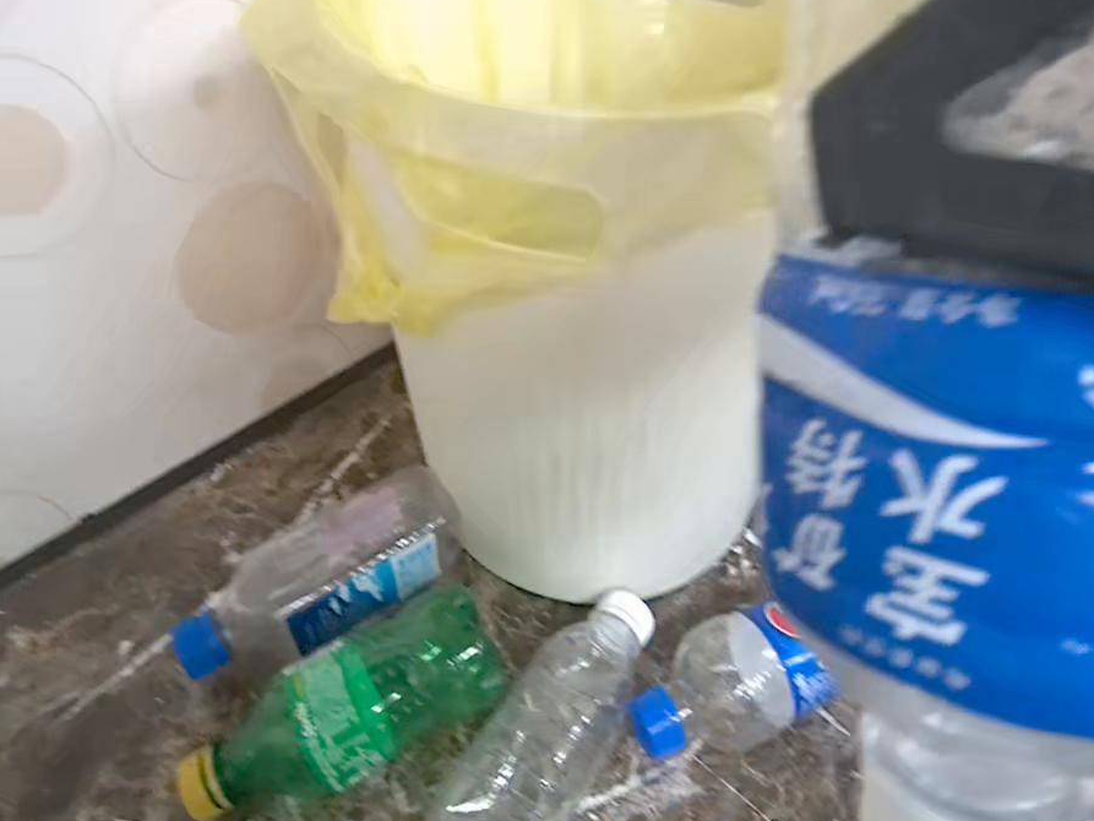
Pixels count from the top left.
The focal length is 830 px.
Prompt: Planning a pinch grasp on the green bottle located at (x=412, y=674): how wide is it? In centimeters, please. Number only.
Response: 5.9

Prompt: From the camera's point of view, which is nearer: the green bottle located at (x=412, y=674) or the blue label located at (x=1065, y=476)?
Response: blue label

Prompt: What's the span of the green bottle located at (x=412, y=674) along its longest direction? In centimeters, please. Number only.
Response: 16.2

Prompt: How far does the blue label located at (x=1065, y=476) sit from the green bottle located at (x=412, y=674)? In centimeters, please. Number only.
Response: 35.1

